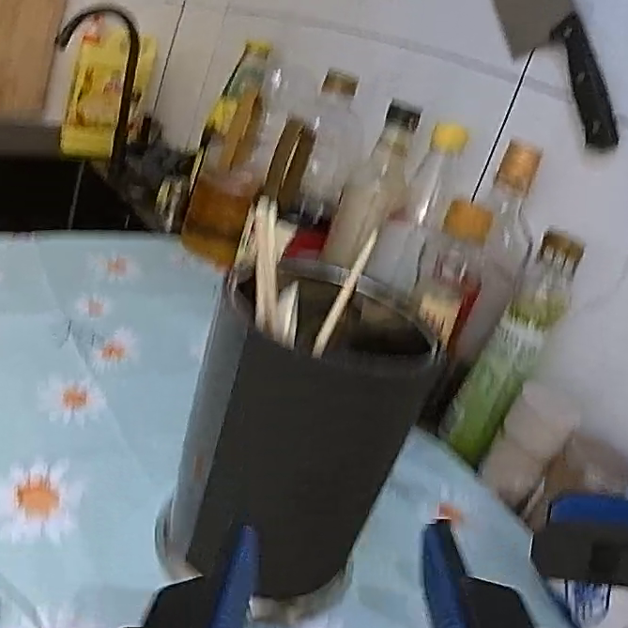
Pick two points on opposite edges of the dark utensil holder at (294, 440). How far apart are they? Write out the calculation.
True size: about 9.7 cm
Edge pixels: (197, 387), (389, 471)
Apparent size = sqrt((389 - 197)^2 + (471 - 387)^2) = 210 px
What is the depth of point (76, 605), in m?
0.26
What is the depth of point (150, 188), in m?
0.85
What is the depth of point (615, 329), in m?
0.43
